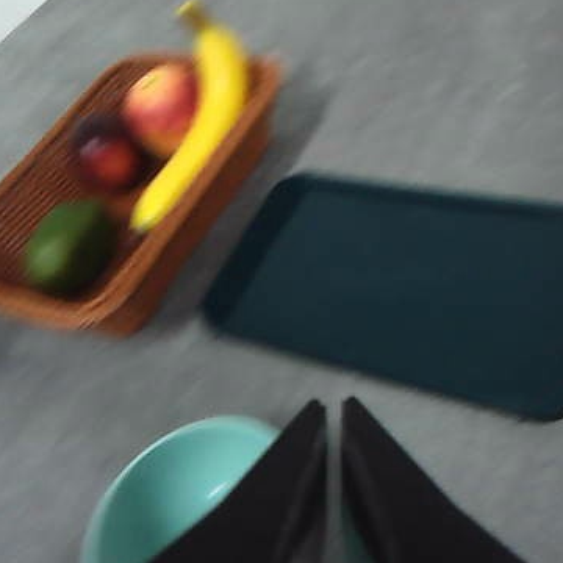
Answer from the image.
Operator: Suppose the lens faces south horizontally: is the avocado more to the west or east of the image centre?
Robot: east
Operator: To grab the avocado, should the gripper move toward the left or right side of the image?
Robot: left
